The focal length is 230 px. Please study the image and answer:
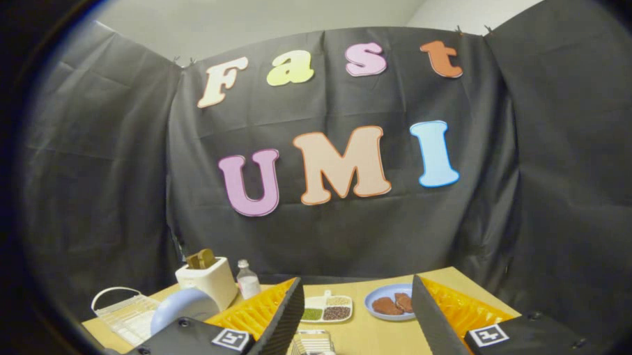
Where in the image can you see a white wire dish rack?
[123, 313]

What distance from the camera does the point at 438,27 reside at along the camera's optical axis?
1.001 metres

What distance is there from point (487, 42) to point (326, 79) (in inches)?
33.02

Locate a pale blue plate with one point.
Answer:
(182, 306)

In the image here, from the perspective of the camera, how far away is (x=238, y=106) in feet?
3.343

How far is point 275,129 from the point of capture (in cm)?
97.0

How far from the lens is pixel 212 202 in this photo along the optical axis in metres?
0.995

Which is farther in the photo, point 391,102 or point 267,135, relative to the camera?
point 267,135

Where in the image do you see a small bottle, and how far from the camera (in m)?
(247, 278), 0.549 m

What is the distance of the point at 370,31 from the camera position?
3.047 feet

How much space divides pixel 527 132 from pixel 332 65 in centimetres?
90.9

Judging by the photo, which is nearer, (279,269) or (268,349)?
(268,349)

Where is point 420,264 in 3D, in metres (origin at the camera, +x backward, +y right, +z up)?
(-0.751, 0.390, -0.388)

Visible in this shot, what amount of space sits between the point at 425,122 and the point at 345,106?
33.8 centimetres

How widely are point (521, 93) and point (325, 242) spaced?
1.090 meters

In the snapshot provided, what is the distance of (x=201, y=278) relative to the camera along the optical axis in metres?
0.523

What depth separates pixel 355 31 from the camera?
950mm

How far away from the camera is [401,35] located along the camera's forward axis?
0.869 meters

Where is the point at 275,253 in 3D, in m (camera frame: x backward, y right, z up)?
(-0.931, -0.186, -0.367)

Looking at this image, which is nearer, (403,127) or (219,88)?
(403,127)

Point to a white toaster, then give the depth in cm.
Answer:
[207, 278], 53.5 cm
